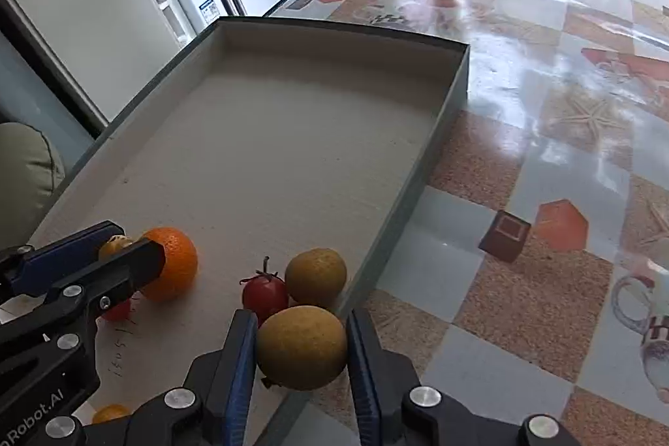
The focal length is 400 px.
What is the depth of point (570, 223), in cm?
16.9
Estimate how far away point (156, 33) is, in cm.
78.3
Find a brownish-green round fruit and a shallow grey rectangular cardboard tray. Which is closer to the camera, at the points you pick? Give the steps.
Brownish-green round fruit: at (300, 345), depth ≈ 10.4 cm
Shallow grey rectangular cardboard tray: at (278, 139), depth ≈ 25.0 cm
Comparison: 10.4 < 25.0
Answer: brownish-green round fruit
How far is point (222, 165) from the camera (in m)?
0.25
